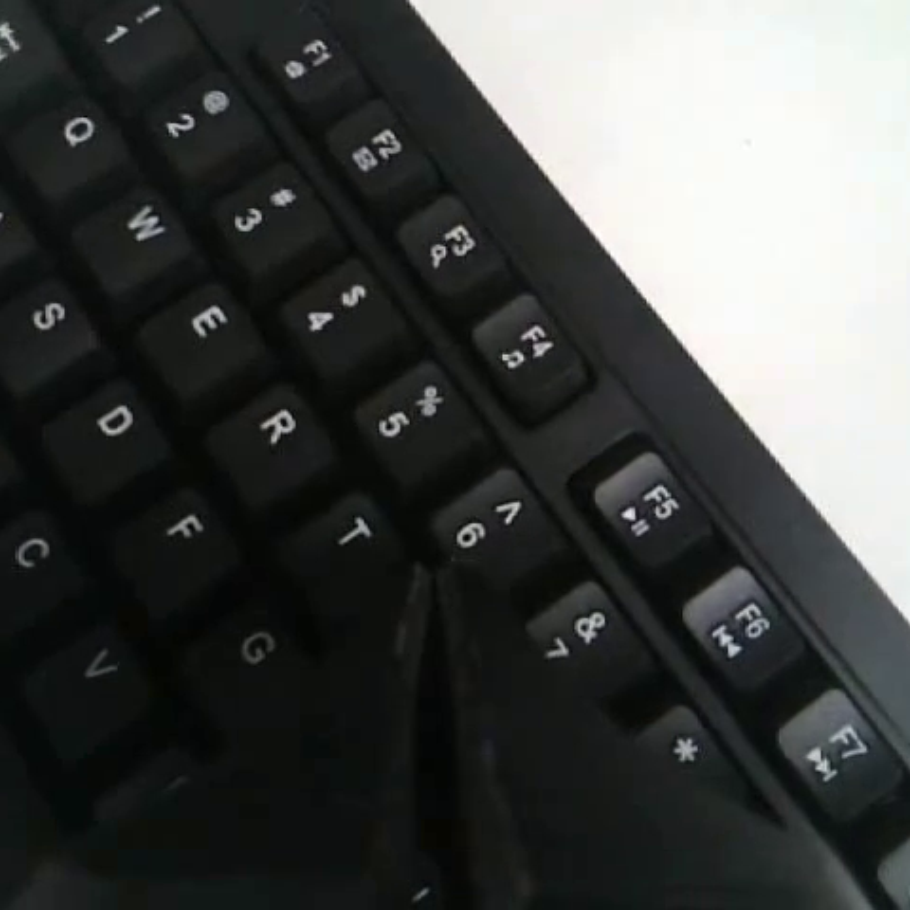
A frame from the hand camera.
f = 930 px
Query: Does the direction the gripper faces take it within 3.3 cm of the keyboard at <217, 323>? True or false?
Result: False.
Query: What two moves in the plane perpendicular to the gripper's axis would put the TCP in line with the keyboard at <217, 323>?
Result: Left by 3.1 cm / up by 3.8 cm.
